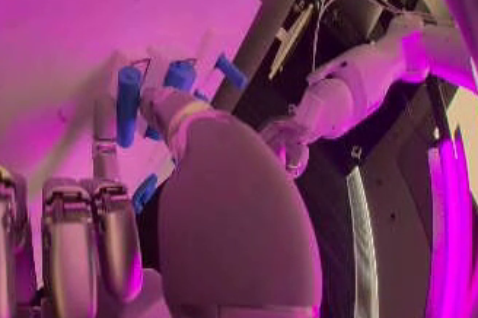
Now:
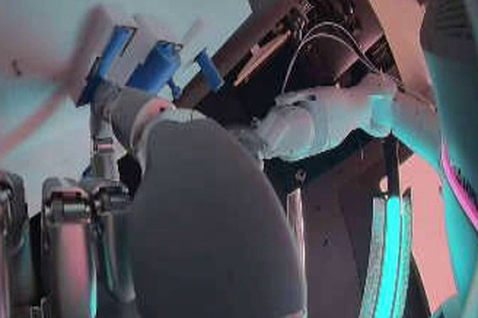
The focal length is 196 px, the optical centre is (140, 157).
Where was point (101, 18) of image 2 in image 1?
[118, 59]
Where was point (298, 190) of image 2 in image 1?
[356, 168]
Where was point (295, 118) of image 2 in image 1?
[329, 92]
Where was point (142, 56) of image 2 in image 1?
[160, 79]
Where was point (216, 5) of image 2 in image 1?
[221, 10]
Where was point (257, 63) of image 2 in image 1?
[288, 48]
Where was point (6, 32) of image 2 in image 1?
[47, 90]
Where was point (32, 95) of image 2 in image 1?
[75, 134]
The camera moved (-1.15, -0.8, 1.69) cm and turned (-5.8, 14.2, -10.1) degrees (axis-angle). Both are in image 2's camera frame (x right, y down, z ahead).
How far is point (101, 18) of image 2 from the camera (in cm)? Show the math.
In image 1: (118, 59)
Lens distortion: too large to triangulate
Depth ≈ 9.3 cm
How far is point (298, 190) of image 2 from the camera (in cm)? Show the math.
In image 1: (356, 168)
Lens distortion: too large to triangulate
Depth ≈ 222.4 cm
